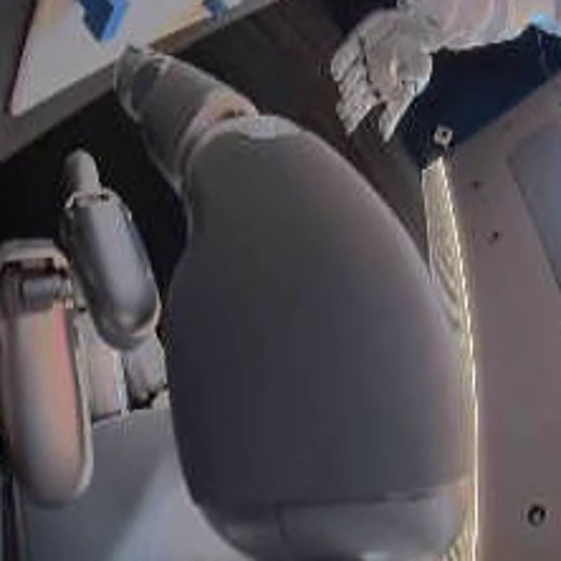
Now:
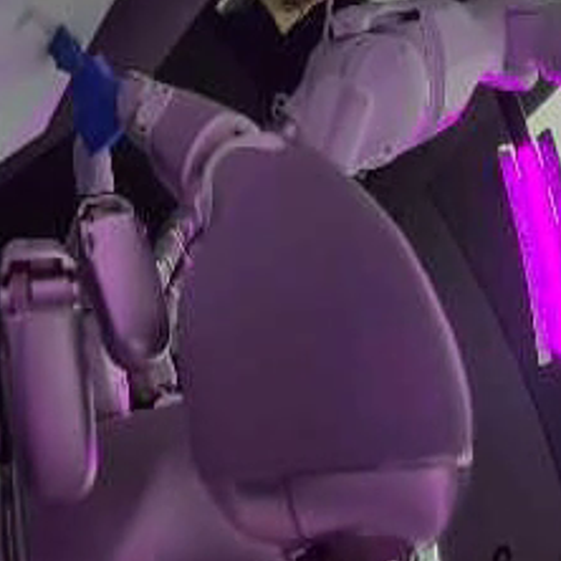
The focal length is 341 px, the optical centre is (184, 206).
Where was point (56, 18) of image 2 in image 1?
out of view
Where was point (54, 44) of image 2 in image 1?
out of view
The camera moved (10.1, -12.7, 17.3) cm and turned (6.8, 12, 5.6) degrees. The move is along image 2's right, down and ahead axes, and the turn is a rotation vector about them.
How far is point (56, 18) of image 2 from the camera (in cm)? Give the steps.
In image 1: out of view, so can't triangulate
Depth: about 19.5 cm
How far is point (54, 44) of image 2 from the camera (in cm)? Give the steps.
In image 1: out of view, so can't triangulate
Depth: about 21.1 cm
